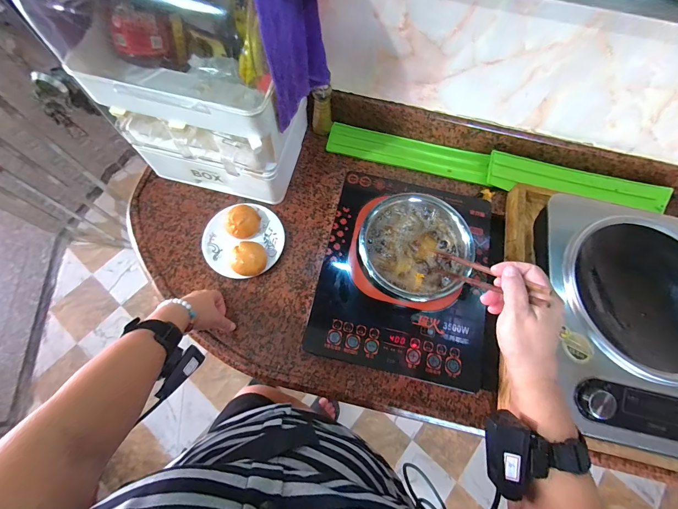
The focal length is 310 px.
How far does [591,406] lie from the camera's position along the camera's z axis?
453mm

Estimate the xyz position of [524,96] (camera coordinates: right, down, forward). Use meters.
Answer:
(0.360, -0.306, 0.596)

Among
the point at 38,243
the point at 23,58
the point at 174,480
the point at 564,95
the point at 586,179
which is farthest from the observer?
the point at 38,243

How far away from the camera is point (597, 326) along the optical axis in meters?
0.50

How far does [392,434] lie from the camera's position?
48.14 inches

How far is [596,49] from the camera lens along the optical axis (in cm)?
48.5

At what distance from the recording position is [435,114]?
669 millimetres

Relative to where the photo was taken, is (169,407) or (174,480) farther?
(169,407)

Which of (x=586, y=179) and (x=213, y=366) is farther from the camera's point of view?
(x=213, y=366)

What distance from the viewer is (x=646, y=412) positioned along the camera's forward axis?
0.47m

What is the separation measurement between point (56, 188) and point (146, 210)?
108.7 centimetres

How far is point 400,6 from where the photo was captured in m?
0.50

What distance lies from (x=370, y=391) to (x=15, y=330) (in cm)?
152.2

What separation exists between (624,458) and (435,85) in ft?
2.46

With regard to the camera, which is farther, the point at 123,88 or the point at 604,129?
the point at 604,129

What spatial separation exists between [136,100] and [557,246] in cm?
72.6

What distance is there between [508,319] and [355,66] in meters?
0.54

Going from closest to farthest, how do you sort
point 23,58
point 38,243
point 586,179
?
point 23,58 → point 586,179 → point 38,243

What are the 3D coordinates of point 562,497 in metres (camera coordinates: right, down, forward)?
(0.198, 0.215, 0.272)

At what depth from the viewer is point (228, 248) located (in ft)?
2.01

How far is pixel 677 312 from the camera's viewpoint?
0.52m

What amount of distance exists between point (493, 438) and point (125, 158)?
1.73 m

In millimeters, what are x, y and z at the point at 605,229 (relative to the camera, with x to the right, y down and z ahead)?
(473, -43, 545)
